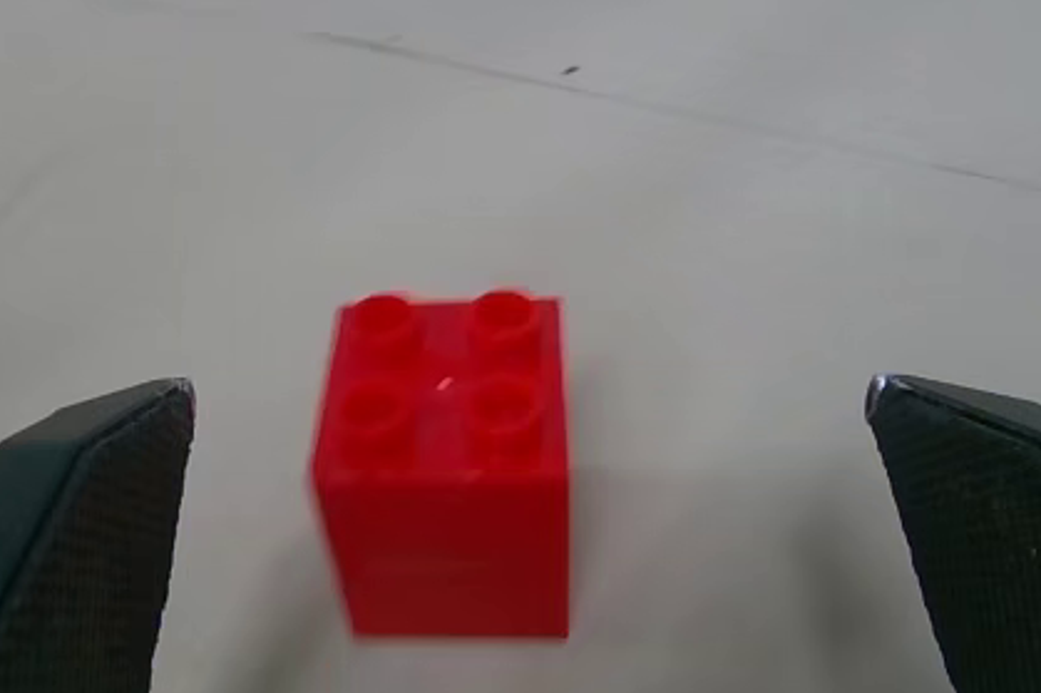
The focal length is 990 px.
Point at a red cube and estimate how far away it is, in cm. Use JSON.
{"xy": [443, 463], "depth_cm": 11.0}
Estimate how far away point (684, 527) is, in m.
0.135
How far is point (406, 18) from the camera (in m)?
0.270
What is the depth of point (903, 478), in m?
0.095
